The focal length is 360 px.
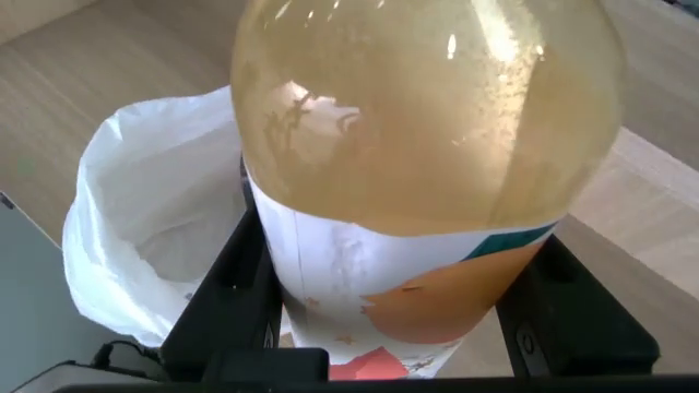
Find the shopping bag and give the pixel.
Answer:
(153, 240)

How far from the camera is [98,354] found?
872 millimetres

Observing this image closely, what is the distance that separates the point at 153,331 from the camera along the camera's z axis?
0.982 feet

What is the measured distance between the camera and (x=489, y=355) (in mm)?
389

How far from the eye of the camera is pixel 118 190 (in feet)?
1.196

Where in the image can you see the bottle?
(426, 153)

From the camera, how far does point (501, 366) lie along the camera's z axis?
0.384m

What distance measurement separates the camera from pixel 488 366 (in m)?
0.383

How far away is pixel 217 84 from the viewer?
0.499 m
